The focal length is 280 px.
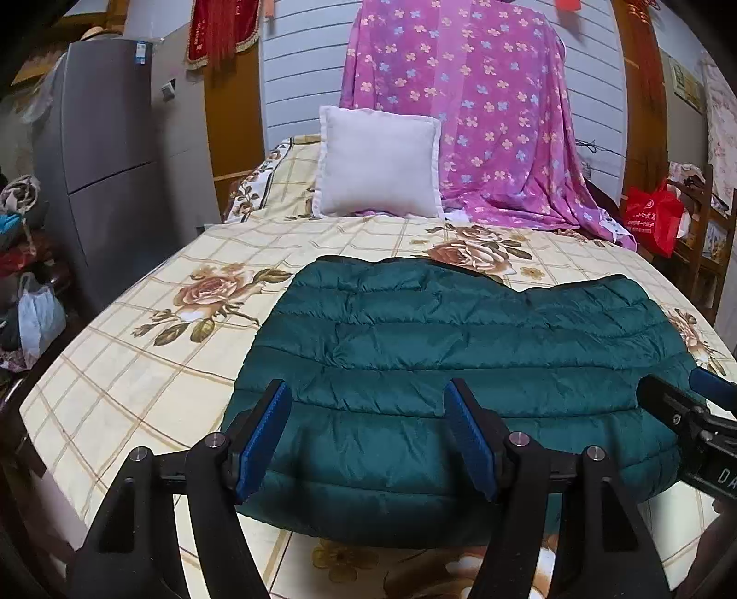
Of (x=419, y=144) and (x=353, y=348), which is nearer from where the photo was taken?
(x=353, y=348)

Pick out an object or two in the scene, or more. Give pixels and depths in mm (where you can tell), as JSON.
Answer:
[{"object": "bed", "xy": [138, 369], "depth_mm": 292}, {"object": "grey fridge", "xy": [115, 175]}]

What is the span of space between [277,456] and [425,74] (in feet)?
3.697

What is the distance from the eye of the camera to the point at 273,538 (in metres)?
0.150

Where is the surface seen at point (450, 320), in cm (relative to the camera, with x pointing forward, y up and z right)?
(20.7, -0.8, 6.1)

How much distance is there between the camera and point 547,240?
637 mm

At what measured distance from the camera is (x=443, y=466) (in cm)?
12.5

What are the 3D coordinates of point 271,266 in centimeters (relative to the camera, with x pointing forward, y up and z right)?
(53.1, 8.5, -19.3)

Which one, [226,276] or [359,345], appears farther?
[226,276]

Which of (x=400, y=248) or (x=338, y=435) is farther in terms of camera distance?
(x=400, y=248)

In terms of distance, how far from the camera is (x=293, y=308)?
0.800 ft

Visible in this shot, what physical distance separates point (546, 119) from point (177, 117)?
5.950 ft

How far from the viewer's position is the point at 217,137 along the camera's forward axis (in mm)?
1067

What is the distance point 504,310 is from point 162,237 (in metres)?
1.518

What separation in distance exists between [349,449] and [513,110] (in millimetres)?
1150

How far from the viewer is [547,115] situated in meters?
0.715

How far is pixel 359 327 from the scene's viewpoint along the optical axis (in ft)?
0.706

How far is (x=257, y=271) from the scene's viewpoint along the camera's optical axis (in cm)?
51.6
